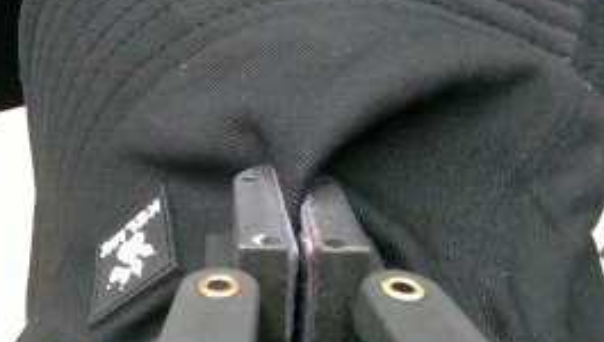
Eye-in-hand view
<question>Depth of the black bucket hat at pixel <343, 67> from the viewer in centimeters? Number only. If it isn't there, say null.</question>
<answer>10.2</answer>
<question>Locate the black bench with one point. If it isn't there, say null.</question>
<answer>null</answer>
